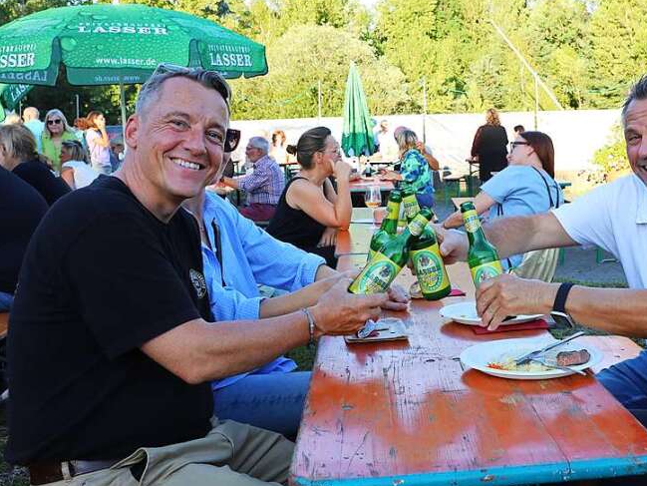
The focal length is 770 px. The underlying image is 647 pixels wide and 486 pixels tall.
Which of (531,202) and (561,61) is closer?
(531,202)

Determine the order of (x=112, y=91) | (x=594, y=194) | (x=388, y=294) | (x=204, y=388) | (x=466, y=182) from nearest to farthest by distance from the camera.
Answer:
(x=204, y=388), (x=388, y=294), (x=594, y=194), (x=466, y=182), (x=112, y=91)

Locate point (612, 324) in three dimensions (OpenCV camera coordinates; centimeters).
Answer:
(73, 21, 190)

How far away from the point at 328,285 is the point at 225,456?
3.11 feet

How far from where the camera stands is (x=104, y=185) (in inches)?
78.7

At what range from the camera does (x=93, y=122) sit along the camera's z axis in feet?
42.4

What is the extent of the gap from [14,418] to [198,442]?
444mm

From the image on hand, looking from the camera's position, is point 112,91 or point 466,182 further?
point 112,91

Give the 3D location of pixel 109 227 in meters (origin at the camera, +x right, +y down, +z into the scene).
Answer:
(-0.50, -0.04, 1.84)

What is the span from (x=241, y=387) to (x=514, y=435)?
1.44 metres

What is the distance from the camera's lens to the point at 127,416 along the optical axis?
6.25 ft

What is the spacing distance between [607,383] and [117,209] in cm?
188

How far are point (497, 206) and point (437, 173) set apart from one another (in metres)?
13.8

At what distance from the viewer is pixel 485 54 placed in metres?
39.5

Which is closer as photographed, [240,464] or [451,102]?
[240,464]

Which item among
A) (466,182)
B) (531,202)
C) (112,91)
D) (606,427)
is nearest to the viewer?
(606,427)

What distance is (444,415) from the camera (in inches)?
68.0

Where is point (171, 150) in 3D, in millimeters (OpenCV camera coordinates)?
(-414, -255, 2141)

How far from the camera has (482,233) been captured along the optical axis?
8.45 feet

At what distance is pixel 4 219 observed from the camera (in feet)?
15.7

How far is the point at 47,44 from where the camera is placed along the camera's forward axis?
6.42m

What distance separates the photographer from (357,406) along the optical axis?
1.83m

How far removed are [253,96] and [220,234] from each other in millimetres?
29640
